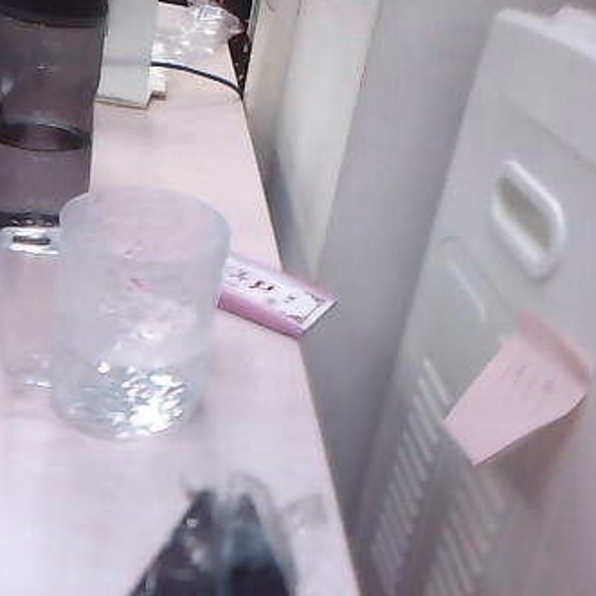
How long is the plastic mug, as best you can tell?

It's 12.2 centimeters long.

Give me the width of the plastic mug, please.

My estimate is 7.3 centimeters.

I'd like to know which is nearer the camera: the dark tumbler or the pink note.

It's the pink note.

